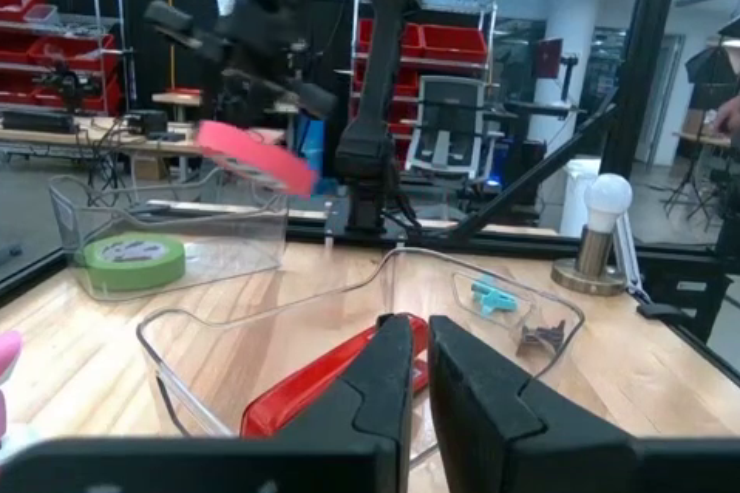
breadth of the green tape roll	6.2 centimeters
